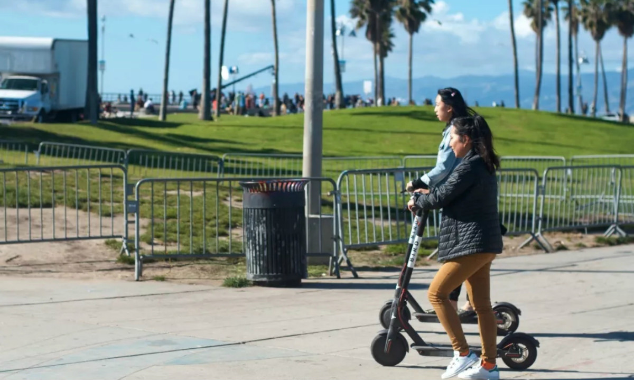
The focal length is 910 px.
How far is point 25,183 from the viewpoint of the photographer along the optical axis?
632 inches

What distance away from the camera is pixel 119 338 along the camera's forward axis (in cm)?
743

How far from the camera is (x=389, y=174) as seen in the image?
45.3ft

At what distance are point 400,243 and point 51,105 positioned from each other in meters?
32.2

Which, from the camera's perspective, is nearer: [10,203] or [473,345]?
[473,345]

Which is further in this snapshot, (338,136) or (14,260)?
(338,136)

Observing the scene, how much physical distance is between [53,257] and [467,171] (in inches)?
287

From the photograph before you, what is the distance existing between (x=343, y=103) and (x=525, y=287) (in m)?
49.7

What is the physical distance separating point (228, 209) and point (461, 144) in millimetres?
9774

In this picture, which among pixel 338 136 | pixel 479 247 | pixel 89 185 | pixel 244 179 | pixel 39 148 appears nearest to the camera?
pixel 479 247

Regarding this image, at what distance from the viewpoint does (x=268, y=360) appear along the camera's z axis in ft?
22.2

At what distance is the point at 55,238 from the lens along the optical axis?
11820mm

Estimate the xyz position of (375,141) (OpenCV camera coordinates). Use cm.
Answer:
(250, -204, 3850)

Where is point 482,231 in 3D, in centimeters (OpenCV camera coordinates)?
(109, 27, 600)

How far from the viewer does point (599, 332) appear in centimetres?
798

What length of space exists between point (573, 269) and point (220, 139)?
26.1 m

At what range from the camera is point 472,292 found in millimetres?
6203

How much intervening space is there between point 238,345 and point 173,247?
5355mm

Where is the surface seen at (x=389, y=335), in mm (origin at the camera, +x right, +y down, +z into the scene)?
(519, 1041, 6473)

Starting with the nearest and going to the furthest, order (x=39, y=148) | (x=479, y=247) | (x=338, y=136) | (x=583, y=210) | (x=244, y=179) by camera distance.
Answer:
(x=479, y=247) → (x=244, y=179) → (x=583, y=210) → (x=39, y=148) → (x=338, y=136)

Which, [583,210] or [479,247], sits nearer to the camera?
[479,247]

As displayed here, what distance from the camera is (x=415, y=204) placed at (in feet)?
20.8

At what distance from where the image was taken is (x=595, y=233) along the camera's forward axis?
1585 cm
